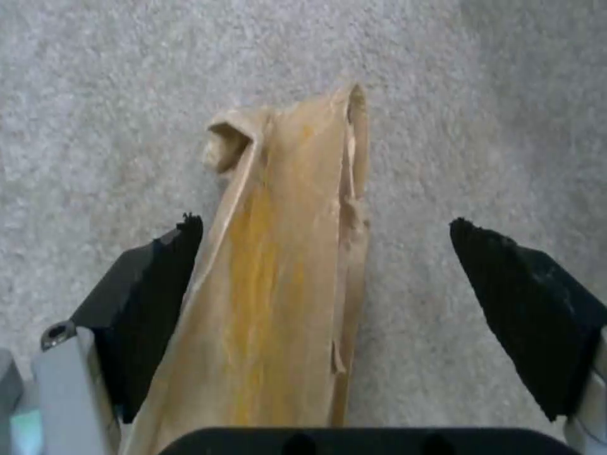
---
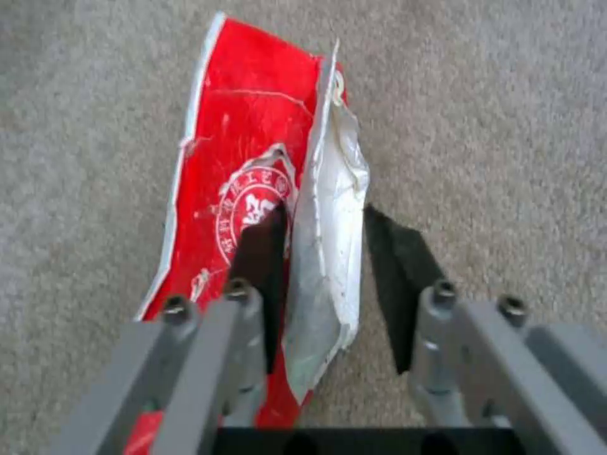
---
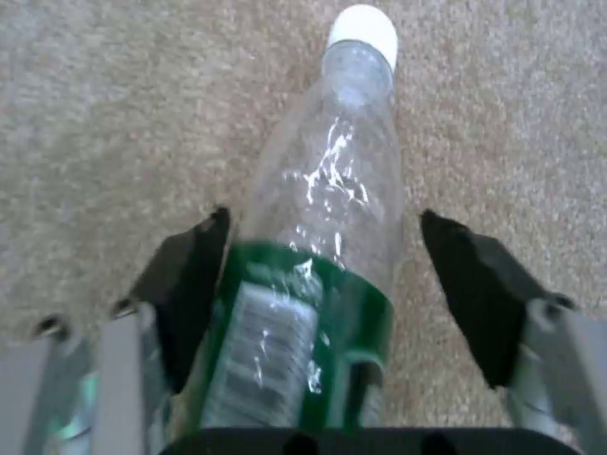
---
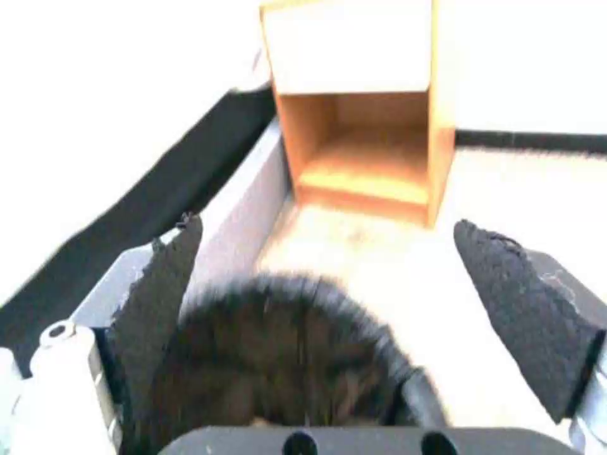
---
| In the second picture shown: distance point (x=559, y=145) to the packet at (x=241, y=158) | 201 mm |
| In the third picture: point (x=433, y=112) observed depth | 177 mm |
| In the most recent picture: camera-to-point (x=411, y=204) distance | 758 mm |
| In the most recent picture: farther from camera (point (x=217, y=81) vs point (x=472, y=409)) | Point (x=217, y=81) |
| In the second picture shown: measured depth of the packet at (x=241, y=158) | 142 mm |
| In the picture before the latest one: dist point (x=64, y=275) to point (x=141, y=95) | 69 mm |
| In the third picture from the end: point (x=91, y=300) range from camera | 143 mm |
